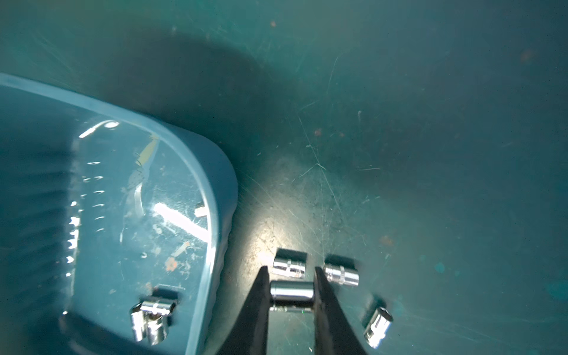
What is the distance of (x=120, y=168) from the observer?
0.165 metres

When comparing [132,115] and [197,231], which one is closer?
[132,115]

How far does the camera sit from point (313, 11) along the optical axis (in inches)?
5.35

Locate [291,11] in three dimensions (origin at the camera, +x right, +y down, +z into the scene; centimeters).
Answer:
(0.5, -10.9, 13.7)

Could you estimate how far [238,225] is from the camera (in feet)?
0.544

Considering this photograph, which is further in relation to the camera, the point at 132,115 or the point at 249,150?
the point at 249,150

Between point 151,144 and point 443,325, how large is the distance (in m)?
0.273

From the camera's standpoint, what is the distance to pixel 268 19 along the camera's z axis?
0.139 meters

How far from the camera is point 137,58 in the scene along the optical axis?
0.151 meters

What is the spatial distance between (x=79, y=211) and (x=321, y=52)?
0.236m

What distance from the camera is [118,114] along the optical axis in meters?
0.087

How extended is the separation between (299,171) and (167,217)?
116 millimetres

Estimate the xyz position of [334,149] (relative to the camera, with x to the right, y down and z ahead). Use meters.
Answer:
(0.038, -0.020, 0.150)

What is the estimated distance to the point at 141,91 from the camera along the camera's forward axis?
15.5cm

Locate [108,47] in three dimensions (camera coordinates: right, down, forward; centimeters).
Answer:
(-13.8, -9.4, 15.1)

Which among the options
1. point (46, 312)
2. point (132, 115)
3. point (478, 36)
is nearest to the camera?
point (132, 115)

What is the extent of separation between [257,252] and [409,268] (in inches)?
4.80

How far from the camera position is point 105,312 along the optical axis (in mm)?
191

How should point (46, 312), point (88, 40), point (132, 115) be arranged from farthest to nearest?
1. point (46, 312)
2. point (88, 40)
3. point (132, 115)

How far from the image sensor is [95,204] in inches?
6.78

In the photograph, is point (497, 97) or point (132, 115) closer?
point (132, 115)

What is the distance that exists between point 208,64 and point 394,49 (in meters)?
0.134

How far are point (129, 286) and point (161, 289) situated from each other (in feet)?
0.103
